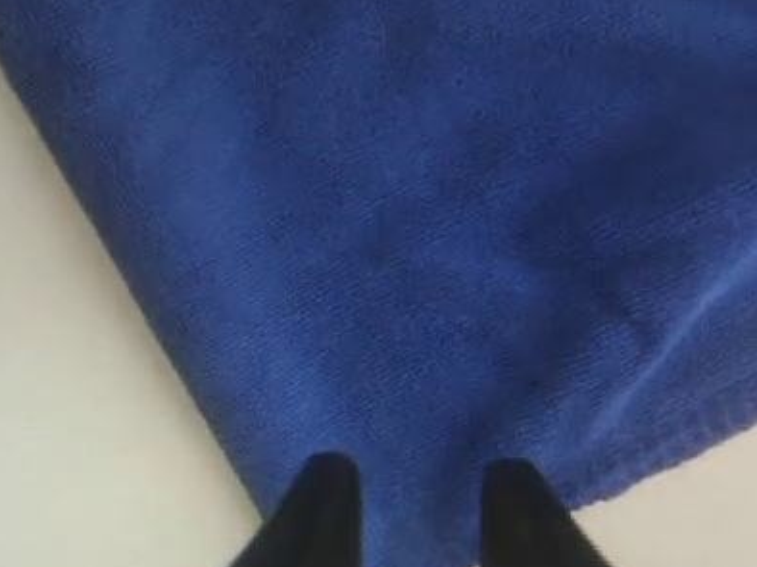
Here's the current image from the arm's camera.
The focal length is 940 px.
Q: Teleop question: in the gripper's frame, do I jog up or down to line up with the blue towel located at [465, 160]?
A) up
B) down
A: A) up
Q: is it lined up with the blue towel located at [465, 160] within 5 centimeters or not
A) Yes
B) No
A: A) Yes
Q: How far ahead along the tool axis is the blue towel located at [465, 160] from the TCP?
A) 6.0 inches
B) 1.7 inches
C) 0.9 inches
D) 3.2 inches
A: D) 3.2 inches
